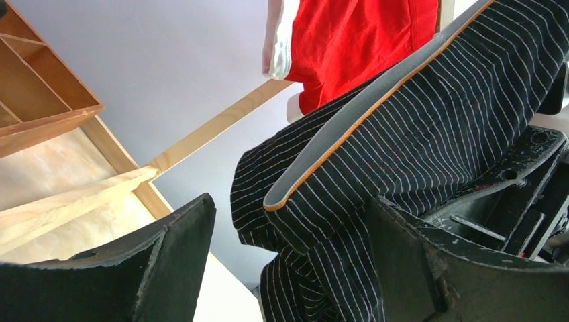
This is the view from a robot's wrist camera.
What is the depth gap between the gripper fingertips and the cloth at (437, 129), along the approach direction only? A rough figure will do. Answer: Something like 3 centimeters.
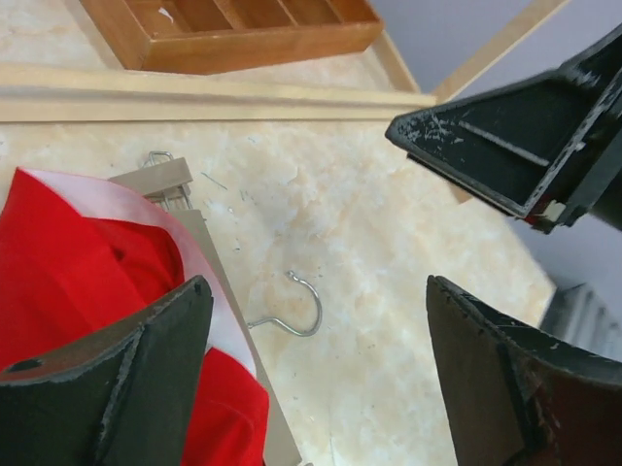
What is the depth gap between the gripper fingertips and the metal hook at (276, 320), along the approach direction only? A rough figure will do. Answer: Something like 7 centimeters.
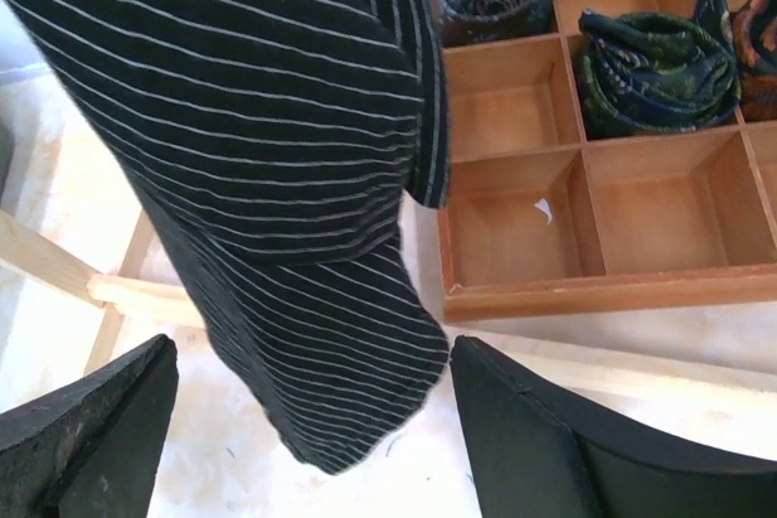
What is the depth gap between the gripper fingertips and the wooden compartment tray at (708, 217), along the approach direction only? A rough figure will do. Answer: Something like 16 centimeters.
